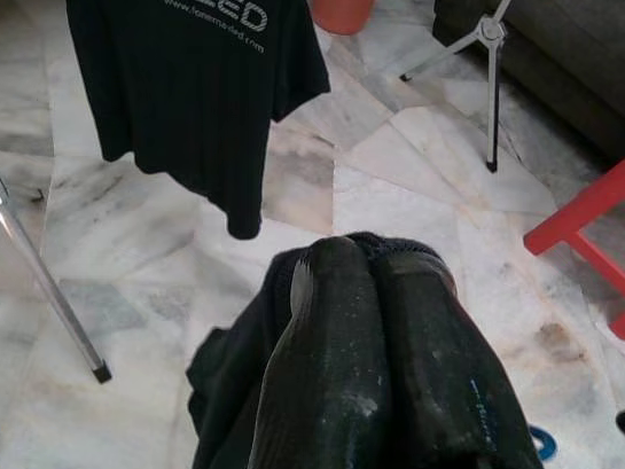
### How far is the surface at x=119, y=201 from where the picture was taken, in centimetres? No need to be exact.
It's roughly 104 cm from the lens.

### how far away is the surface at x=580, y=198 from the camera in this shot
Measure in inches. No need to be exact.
I'd say 40 in.

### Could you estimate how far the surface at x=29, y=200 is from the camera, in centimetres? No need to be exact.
Maybe 101 cm.

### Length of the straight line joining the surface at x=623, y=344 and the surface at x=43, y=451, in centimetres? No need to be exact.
They're about 122 cm apart.

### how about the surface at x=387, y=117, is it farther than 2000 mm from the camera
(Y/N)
N

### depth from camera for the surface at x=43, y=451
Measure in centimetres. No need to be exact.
78 cm, roughly.

